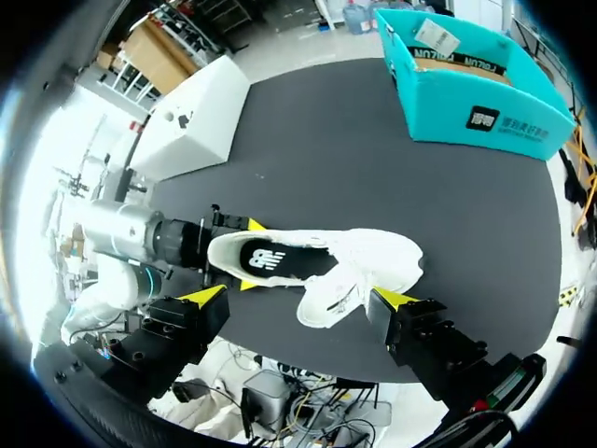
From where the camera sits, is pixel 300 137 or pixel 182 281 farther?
pixel 182 281

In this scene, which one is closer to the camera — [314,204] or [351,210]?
[351,210]

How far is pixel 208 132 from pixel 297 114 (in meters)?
0.203

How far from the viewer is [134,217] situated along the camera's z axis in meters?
0.242

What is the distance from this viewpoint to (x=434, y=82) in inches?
6.19

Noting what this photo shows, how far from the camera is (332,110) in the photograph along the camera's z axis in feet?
1.208

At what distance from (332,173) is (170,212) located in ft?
1.596

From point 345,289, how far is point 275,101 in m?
0.460

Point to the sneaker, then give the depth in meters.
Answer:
(374, 257), 0.230 meters

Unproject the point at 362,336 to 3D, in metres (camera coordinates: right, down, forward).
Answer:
(0.095, 0.177, 0.253)

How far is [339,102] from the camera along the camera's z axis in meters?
0.368

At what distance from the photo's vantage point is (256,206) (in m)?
0.379

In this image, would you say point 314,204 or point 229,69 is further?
point 229,69

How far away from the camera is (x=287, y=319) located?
30.4 cm

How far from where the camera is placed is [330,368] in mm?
256

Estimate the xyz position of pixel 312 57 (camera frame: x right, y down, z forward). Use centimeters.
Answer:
(13.9, -175.3, 159.5)

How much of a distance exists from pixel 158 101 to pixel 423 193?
17.326ft

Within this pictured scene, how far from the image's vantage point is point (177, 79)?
2.073 meters
